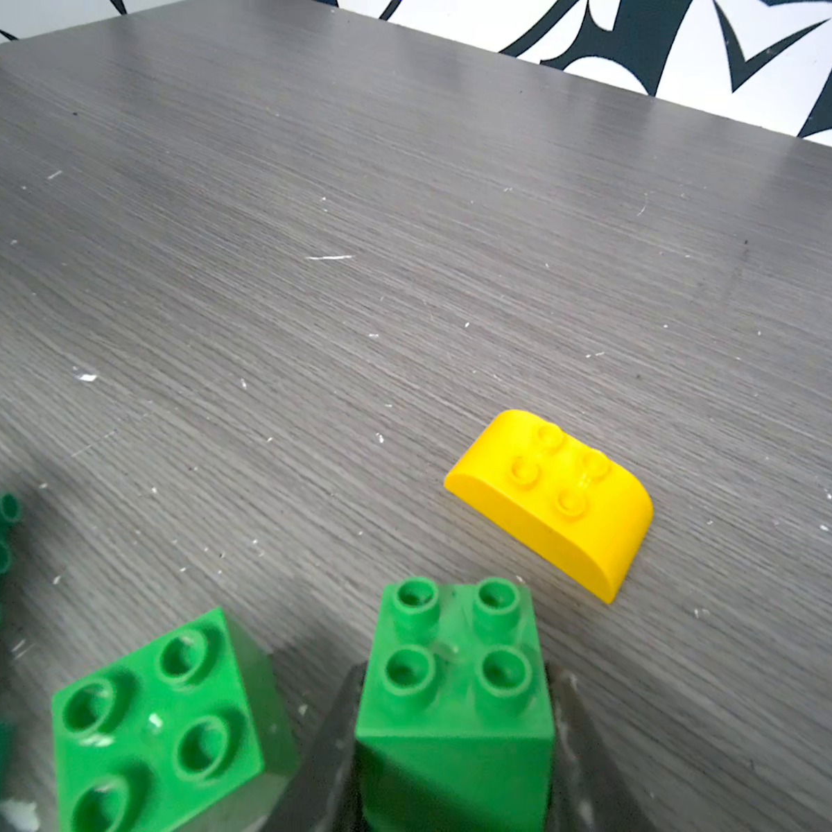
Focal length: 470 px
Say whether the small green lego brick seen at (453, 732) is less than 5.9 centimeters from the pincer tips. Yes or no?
yes
